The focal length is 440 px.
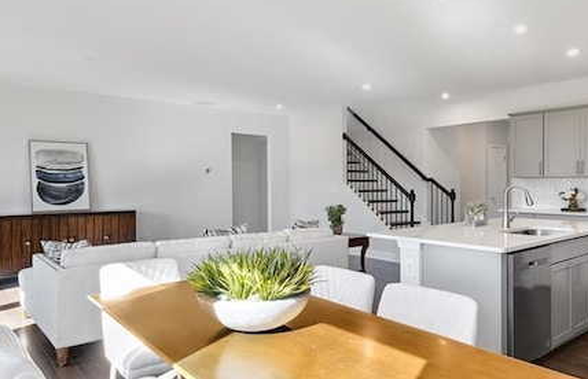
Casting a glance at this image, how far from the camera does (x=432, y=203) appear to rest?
796 cm

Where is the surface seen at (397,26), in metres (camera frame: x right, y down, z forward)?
(0.92, -1.44, 3.87)

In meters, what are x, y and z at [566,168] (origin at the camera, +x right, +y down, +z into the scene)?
(3.64, -0.29, 5.90)

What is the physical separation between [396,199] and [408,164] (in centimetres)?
79

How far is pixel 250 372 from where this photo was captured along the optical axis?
126 cm

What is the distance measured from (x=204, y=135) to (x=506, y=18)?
5.54m

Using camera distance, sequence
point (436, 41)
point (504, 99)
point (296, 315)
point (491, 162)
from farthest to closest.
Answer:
point (491, 162)
point (504, 99)
point (436, 41)
point (296, 315)

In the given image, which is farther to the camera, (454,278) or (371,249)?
(371,249)

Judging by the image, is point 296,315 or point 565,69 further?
point 565,69

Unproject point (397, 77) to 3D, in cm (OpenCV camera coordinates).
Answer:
(137, -147, 579)

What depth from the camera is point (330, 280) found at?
2.34 m

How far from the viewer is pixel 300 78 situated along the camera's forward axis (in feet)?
19.2

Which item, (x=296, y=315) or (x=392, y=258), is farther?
(x=392, y=258)

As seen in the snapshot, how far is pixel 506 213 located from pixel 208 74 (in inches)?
149

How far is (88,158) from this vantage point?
682cm

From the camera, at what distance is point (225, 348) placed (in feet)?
4.72

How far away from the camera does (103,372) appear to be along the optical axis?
3140 mm

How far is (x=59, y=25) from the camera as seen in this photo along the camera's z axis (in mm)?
3830

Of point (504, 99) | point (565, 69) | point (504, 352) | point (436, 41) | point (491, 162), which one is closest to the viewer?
point (504, 352)

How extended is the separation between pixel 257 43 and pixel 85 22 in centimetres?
153

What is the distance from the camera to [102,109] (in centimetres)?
694

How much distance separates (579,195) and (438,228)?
3451 millimetres

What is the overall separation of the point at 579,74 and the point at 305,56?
364 centimetres
